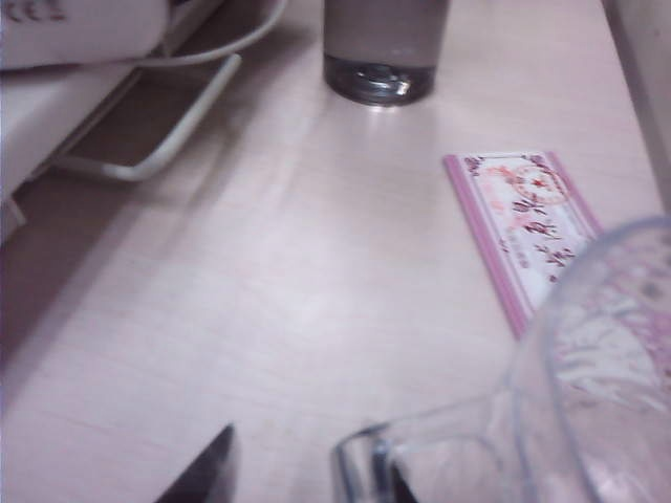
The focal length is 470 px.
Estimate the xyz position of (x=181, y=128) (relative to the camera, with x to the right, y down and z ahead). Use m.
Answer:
(-0.067, -0.051, 0.196)

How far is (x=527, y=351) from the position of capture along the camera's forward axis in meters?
0.175

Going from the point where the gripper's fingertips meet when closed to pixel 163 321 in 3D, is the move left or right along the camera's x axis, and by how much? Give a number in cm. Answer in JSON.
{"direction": "left", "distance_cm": 5.8}

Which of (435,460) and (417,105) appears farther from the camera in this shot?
(417,105)

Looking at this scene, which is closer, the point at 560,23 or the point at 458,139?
the point at 458,139

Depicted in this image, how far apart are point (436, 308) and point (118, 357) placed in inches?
4.65

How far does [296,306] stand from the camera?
7.29 inches

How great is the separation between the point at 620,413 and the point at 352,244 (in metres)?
0.116

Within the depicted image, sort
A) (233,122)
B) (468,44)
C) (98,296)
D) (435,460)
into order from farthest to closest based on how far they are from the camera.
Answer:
(468,44) → (233,122) → (98,296) → (435,460)

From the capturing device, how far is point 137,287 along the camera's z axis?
187mm

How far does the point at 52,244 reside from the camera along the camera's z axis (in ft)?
0.650

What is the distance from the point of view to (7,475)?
140 mm

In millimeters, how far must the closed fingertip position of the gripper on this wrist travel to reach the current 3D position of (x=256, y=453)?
62

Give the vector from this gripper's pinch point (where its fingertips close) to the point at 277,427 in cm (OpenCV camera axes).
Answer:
(-1.2, 1.8, 5.9)

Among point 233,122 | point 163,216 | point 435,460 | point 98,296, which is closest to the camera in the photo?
point 435,460

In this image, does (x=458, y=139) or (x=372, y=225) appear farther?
(x=458, y=139)

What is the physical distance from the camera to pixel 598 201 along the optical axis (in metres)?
0.236

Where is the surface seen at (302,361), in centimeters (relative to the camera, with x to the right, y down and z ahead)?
(-1.5, 3.9, 17.0)

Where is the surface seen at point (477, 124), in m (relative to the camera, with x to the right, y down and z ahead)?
(0.077, -0.075, 0.276)

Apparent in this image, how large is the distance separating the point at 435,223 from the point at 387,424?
0.099 m

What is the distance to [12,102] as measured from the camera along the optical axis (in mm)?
161

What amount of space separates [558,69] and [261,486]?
31.6 cm

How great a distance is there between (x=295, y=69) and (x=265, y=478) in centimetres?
24.5

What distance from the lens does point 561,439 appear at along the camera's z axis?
0.504ft

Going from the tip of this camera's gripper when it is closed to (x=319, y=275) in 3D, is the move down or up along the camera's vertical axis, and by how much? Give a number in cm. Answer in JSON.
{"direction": "up", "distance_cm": 2.9}

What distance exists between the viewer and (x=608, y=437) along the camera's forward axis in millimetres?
156

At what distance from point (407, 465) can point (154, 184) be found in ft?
0.545
